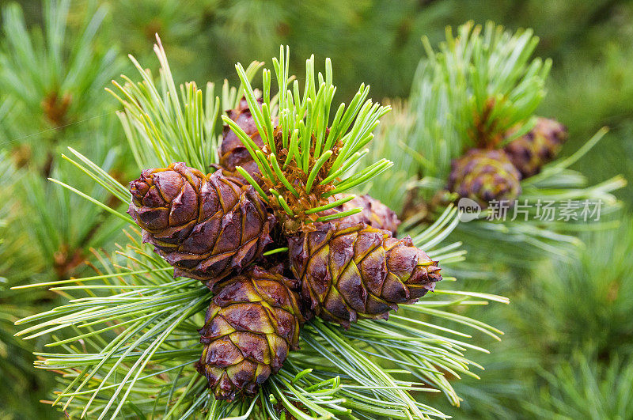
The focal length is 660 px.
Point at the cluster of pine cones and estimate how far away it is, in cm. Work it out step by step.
Pixel: (278, 281)
Opposite edges: (130, 212), (411, 302)
Apparent size = √((411 − 130)² + (302 − 212)²) = 295 px
Real size ≈ 11.5 cm
Distance from the camera = focal length × real size / apparent size = 660 × 11.5 / 295 = 25.7 cm
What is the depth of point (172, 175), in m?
0.242
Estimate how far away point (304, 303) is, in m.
0.277
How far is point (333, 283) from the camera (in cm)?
26.2
